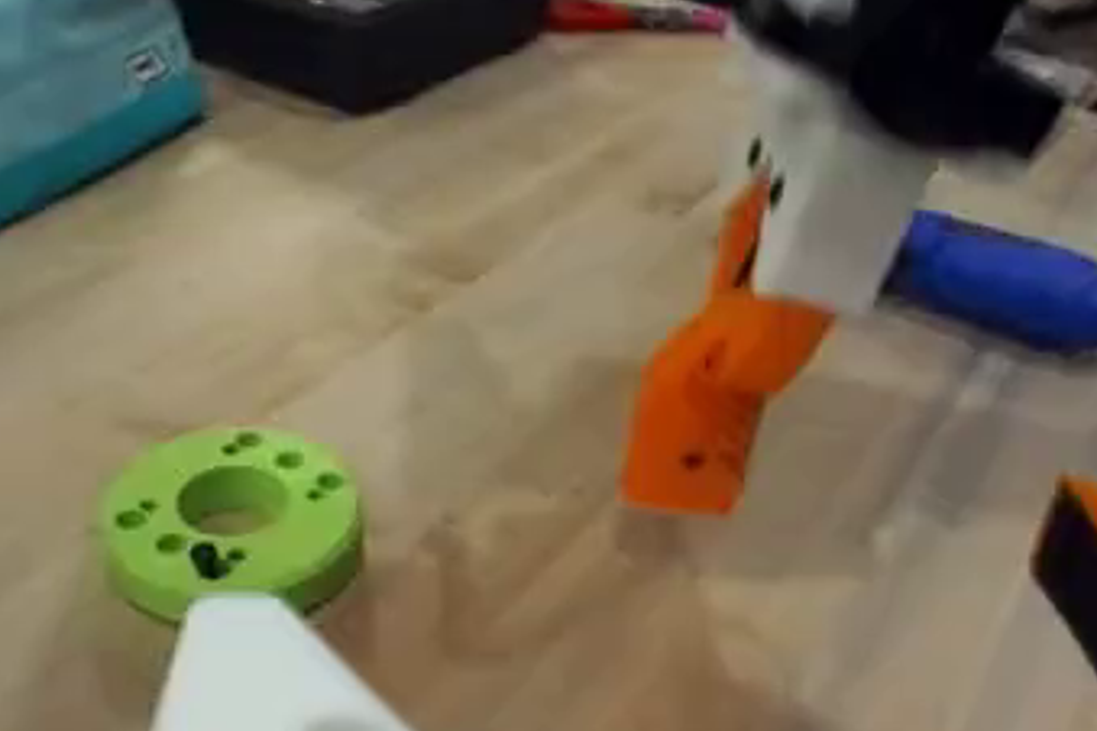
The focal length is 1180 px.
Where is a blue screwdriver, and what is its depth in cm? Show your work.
Position in the image: (1033, 292)
Edge pixels: (1022, 340), (1053, 248)
Size in pixels = sqrt((1053 - 1022)^2 + (340 - 248)^2) = 97 px
True size: about 4.5 cm
Distance from the camera = focal length * true size / size in pixels = 1180 * 4.5 / 97 = 54.7 cm
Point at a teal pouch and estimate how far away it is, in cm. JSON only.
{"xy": [11, 82], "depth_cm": 57.8}
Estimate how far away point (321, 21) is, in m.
0.70
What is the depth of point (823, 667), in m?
0.40
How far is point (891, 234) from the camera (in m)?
0.33
